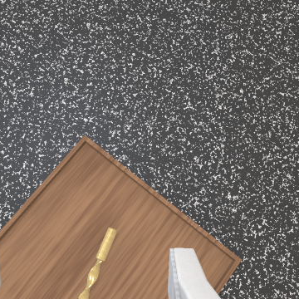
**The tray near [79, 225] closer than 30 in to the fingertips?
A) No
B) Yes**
B

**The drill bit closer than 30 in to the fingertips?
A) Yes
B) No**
A

